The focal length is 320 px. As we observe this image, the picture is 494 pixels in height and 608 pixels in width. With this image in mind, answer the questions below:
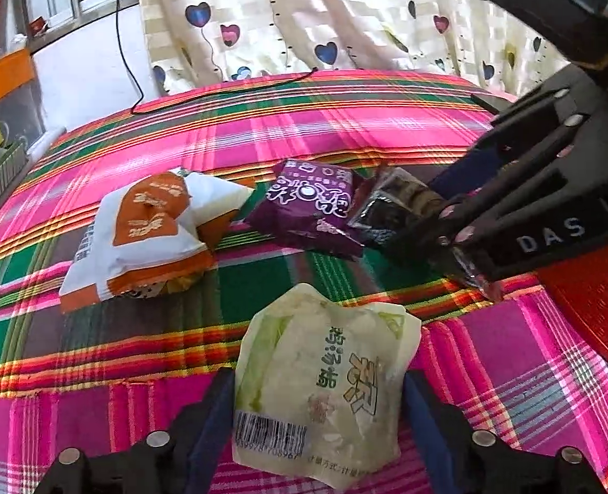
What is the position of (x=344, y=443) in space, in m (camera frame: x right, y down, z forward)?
(0.012, 0.062, 0.088)

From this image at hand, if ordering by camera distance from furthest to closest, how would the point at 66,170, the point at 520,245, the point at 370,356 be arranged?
the point at 66,170, the point at 370,356, the point at 520,245

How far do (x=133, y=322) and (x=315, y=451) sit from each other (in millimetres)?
109

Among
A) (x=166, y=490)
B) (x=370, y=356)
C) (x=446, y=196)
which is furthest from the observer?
(x=446, y=196)

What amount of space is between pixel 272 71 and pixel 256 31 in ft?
0.31

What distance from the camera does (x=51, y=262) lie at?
18.3 cm

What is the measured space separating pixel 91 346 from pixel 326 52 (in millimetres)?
598

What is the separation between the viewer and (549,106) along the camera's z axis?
0.10 meters

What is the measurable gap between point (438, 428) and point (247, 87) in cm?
48.0

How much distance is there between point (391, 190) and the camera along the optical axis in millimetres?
160

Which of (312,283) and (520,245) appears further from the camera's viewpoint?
(312,283)

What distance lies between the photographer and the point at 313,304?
0.12 m

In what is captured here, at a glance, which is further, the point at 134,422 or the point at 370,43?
the point at 370,43

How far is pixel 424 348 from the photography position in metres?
0.13

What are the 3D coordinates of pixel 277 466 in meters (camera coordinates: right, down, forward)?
(-0.010, 0.072, 0.088)

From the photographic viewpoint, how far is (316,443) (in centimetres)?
8.9

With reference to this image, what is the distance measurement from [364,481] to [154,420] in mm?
86

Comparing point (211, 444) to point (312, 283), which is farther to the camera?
point (312, 283)

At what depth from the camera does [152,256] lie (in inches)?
4.53

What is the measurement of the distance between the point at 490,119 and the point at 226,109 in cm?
33.4

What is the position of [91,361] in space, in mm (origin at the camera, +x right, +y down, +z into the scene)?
(-106, 52, 127)

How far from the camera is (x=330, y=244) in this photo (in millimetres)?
162

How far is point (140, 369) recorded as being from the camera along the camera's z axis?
124 mm
